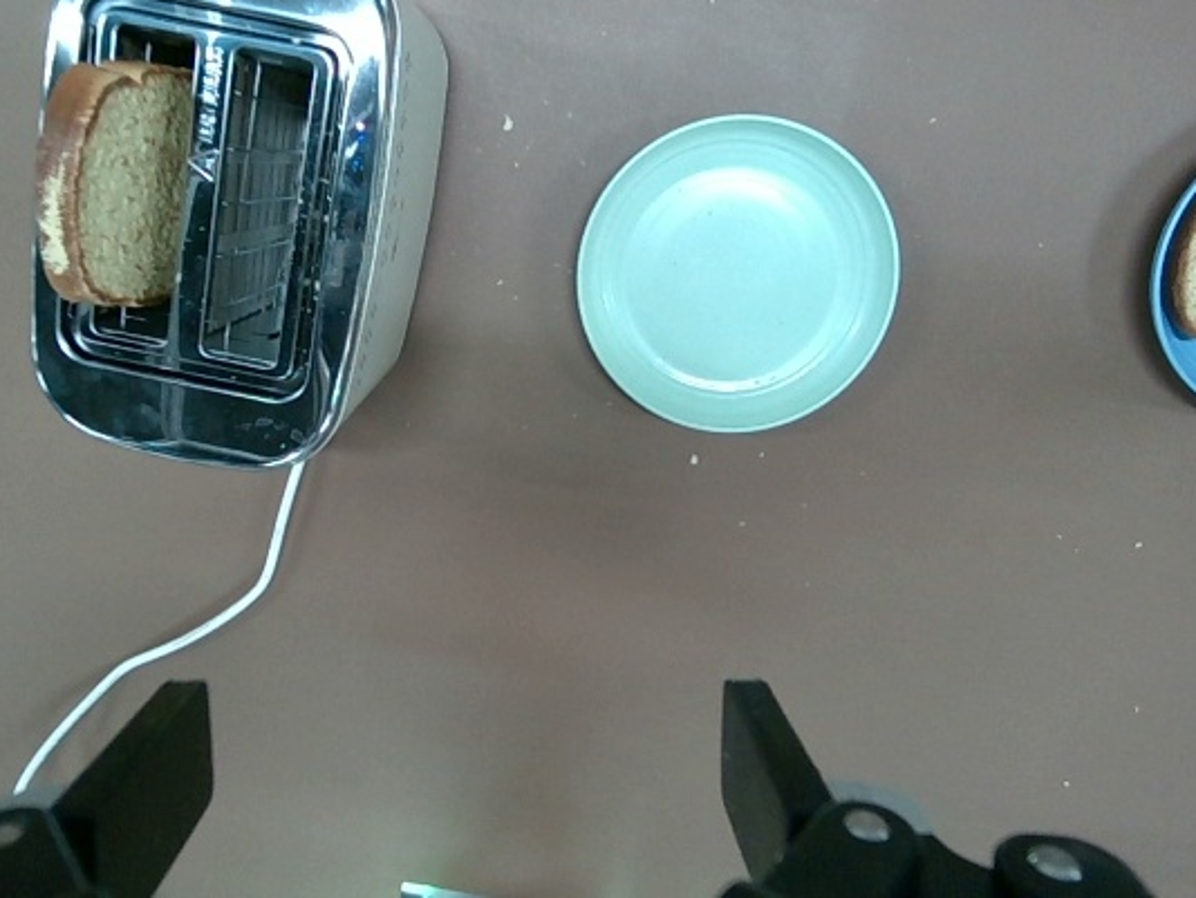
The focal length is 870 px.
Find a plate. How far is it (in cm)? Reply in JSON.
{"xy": [737, 265], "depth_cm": 55.4}
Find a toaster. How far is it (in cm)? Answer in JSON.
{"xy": [321, 70], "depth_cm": 36.8}
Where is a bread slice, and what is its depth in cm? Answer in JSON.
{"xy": [110, 164], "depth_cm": 35.6}
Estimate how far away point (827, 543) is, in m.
0.602
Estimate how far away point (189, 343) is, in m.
0.399
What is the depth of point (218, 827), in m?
0.677
